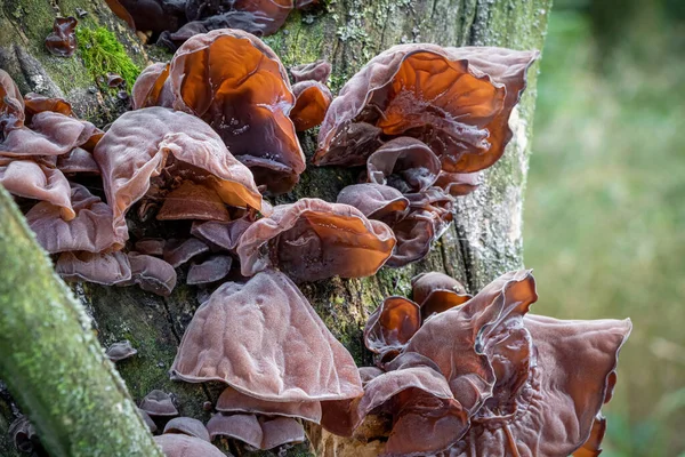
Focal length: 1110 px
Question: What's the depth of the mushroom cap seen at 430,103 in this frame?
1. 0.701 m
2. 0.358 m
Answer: 2

